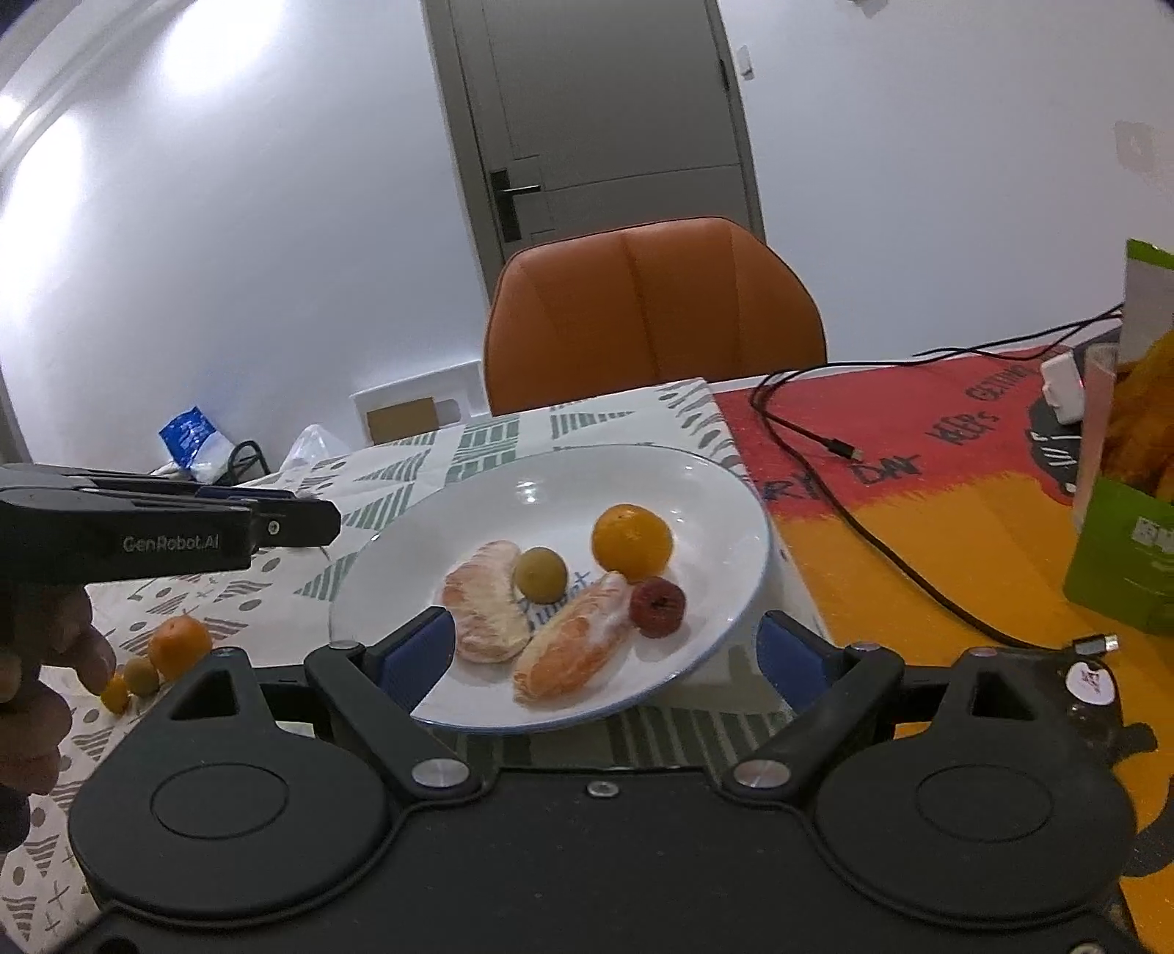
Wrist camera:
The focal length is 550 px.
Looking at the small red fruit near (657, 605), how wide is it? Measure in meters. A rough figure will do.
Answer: 0.02 meters.
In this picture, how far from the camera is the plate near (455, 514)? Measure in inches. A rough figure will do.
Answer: 12 inches.
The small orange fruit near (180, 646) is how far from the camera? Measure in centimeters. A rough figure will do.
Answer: 24 centimeters.
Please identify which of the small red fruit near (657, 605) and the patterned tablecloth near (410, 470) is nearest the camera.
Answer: The small red fruit.
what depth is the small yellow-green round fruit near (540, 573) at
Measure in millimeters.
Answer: 256 millimeters.
